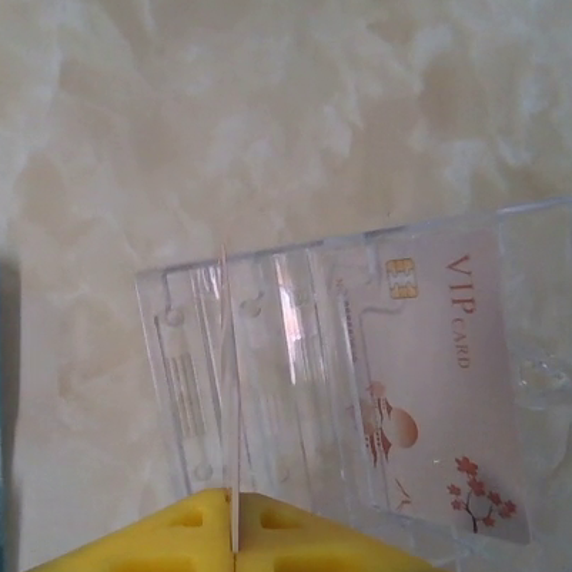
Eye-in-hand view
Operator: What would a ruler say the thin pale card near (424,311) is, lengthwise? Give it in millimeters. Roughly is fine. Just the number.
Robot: 83
